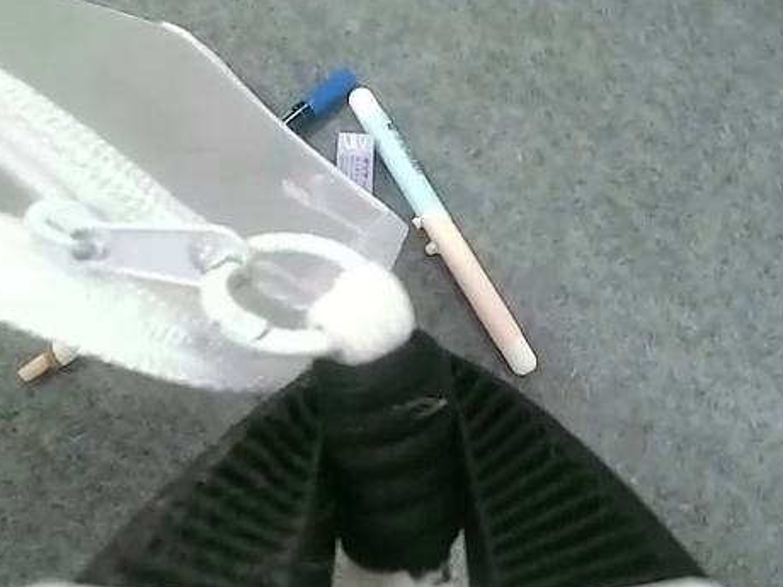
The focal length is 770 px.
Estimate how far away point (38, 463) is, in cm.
27.8
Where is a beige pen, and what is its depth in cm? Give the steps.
Location: (433, 216)
Opposite edges: (351, 91), (526, 373)
Span in the image = √((526 - 351)² + (373 - 91)²) = 332 px
Actual span ≈ 14.1 cm
Distance = focal length · actual span / span in the image = 770 · 14.1 / 332 = 32.7 cm
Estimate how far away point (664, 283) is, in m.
0.355
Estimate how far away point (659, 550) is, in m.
0.087
